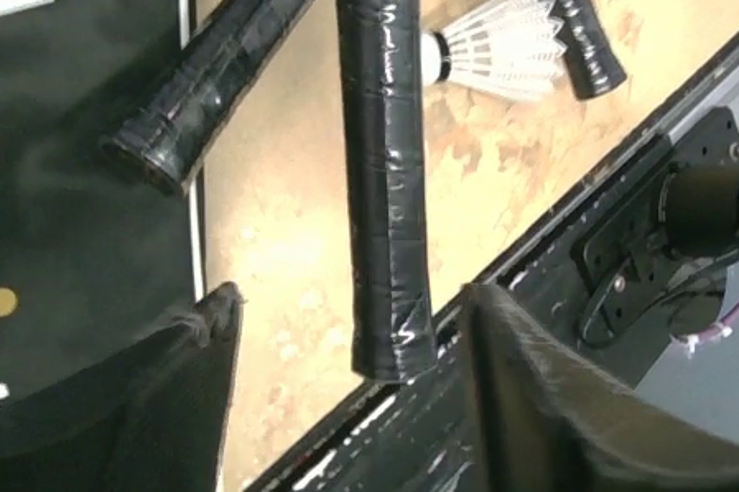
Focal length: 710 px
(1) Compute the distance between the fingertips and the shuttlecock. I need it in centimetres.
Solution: Around 23.0 centimetres, I'd say.
